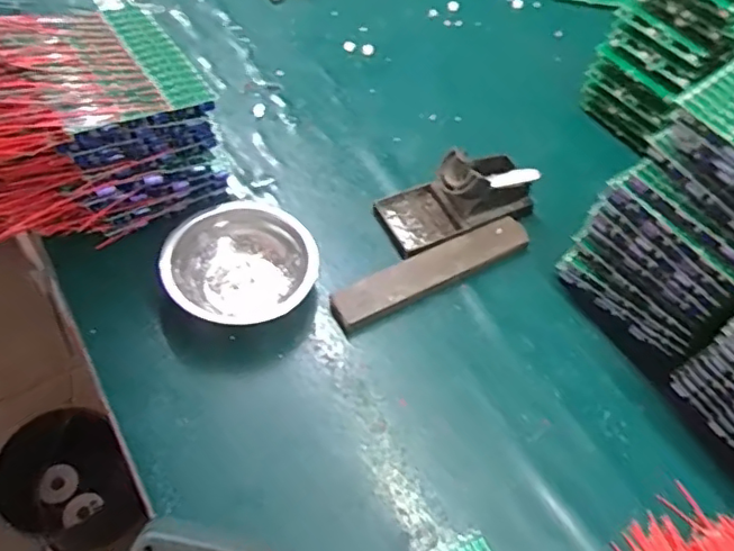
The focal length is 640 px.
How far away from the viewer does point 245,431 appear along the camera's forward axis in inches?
19.50

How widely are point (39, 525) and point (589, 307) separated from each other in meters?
0.912

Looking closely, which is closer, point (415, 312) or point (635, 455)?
point (635, 455)

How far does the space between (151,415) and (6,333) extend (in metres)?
0.921

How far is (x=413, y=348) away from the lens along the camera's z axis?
55.0 centimetres

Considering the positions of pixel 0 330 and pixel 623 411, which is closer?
pixel 623 411

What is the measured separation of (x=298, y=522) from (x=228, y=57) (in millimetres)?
534

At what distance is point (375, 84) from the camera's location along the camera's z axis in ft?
2.444

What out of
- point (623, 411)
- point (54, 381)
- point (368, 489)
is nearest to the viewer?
point (368, 489)

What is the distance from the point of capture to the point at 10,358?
1.218 m

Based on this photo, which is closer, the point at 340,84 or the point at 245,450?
the point at 245,450

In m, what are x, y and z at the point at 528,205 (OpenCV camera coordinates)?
(0.162, -0.070, 0.637)

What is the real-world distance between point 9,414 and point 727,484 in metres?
1.162

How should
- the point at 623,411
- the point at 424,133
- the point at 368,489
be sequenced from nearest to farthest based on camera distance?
1. the point at 368,489
2. the point at 623,411
3. the point at 424,133

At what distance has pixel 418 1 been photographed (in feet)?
2.744

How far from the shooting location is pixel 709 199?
465mm

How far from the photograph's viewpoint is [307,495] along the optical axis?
0.468 m

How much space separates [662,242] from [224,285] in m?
0.368

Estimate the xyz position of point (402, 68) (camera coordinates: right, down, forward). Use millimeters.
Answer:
(43, -249, 764)

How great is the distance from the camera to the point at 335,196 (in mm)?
639

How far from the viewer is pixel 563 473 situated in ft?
1.626

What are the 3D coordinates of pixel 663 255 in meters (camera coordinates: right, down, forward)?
(0.233, -0.015, 0.501)

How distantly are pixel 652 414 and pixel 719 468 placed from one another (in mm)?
64
